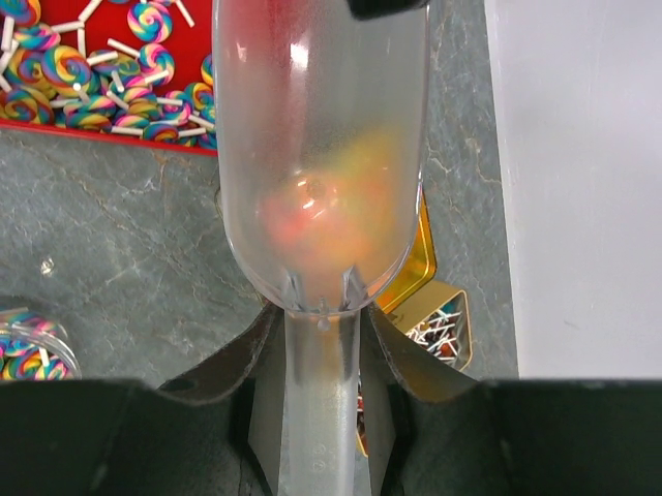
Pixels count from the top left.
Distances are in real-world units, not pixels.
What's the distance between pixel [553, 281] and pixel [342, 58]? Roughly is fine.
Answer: ~23 inches
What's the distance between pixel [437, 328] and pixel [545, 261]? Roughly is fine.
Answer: ~9 inches
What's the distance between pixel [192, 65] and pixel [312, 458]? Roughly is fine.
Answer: ~10 inches
